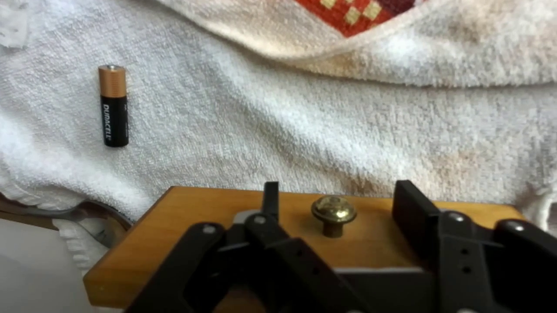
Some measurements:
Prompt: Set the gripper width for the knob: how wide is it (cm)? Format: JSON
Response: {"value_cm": 1.8}

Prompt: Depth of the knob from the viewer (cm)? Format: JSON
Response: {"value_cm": 15.3}

